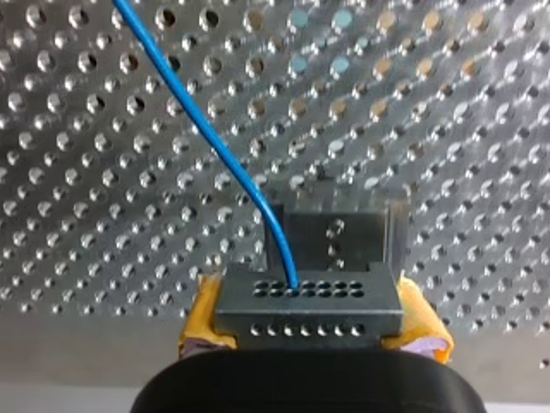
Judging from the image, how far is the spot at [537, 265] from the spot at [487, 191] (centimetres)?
That's roughly 5.8 cm.

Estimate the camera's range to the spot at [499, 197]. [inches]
Looks like 10.7 in.

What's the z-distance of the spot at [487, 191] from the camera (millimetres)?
That's 273 mm.

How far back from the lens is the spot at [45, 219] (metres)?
0.305 m from the camera.

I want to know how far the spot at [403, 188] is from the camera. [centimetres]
Roughly 27.4 cm from the viewpoint.

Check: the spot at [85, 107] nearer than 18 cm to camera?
no

